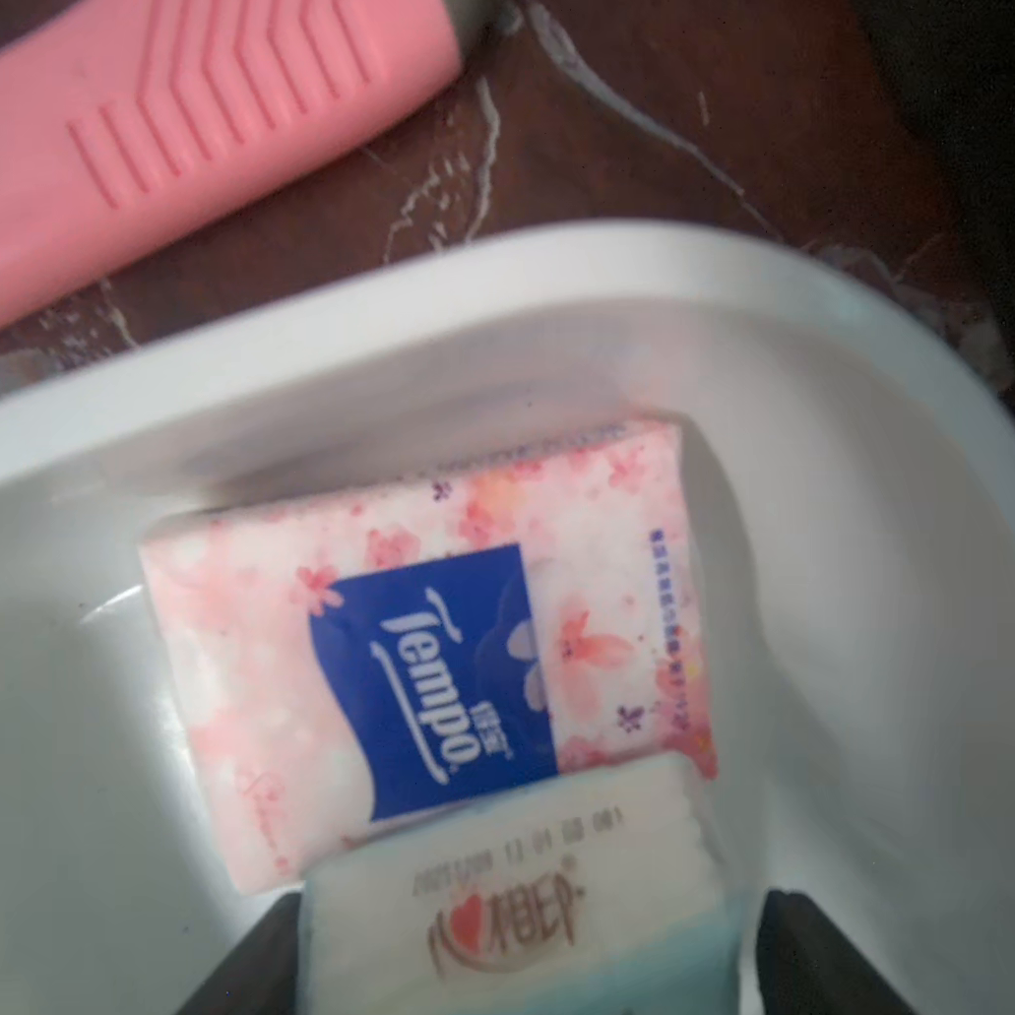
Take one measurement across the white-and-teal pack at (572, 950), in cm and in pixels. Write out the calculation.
Actual span ≈ 5.4 cm
Edge pixels: (299, 950), (739, 950)
Span in pixels = 739 − 299 = 440 px
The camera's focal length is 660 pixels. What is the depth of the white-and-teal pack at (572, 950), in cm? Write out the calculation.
Depth = focal length × actual span / span in pixels = 660 × 5.4 / 440 = 8.1 cm
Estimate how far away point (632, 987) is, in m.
0.077
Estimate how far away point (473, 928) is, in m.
0.080
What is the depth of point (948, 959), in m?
0.100
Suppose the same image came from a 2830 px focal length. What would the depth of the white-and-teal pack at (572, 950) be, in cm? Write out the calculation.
Depth = focal length × actual span / span in pixels = 2830 × 5.4 / 440 = 34.7 cm
